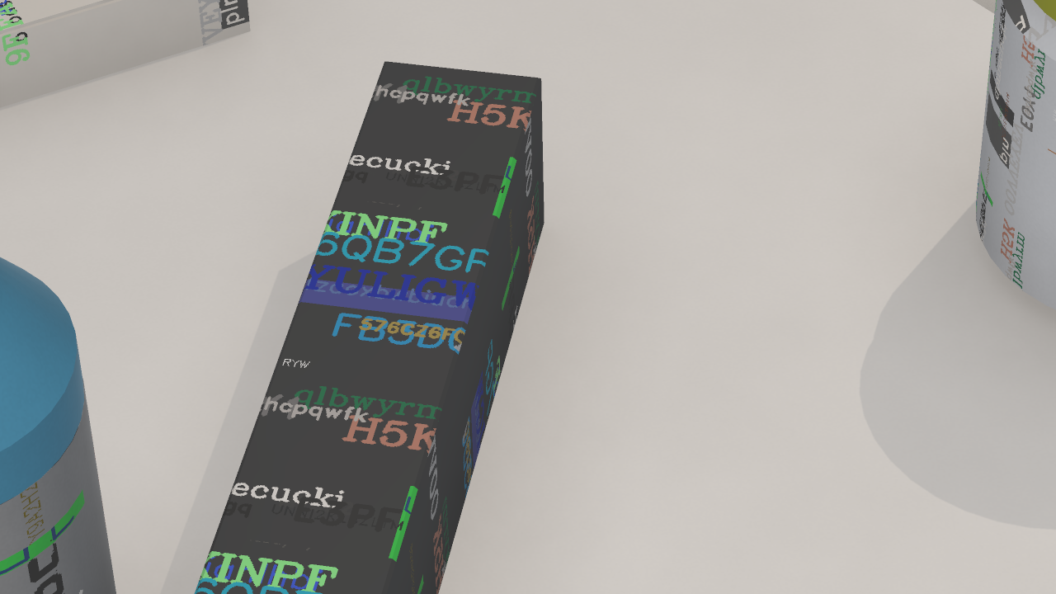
the surface at (x=430, y=399) depth: 69.6cm
depth separation the surface at (x=216, y=544) to the surface at (x=672, y=73): 18.3cm
depth reading for the surface at (x=463, y=304): 71.8cm
Euclidean the surface at (x=430, y=399)–the surface at (x=216, y=544): 5.9cm
sensor-to-surface at (x=803, y=81) distance: 84.6cm
estimated depth of the surface at (x=103, y=483): 74.5cm
